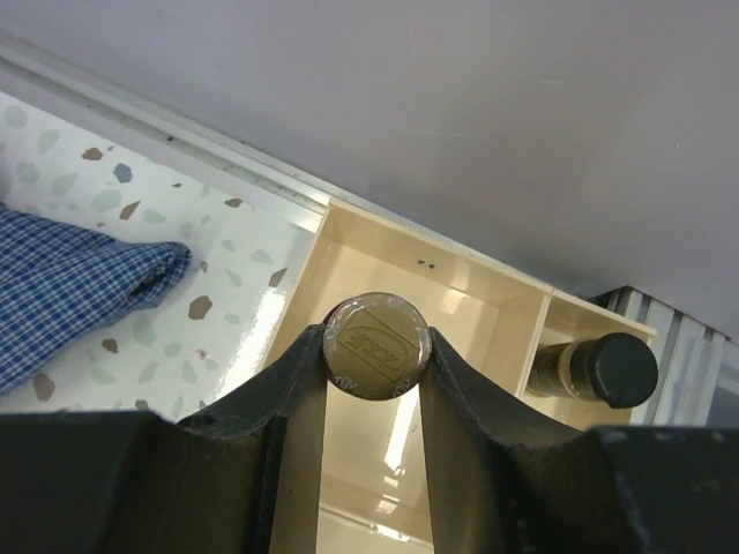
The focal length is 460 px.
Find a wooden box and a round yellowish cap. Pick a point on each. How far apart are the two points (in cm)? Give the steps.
Wooden box: at (468, 283), depth ≈ 32.3 cm
Round yellowish cap: at (372, 339), depth ≈ 12.2 cm
Gap in the image plane ≈ 6.7 cm
Depth gap = 32.3 - 12.2 = 20.1 cm
Straight-line distance = √(gap in the image plane² + depth gap²) = √(6.7² + 20.1²) = 21.2 cm
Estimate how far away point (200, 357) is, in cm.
32.0
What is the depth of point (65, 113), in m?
0.348
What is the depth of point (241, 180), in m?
0.361
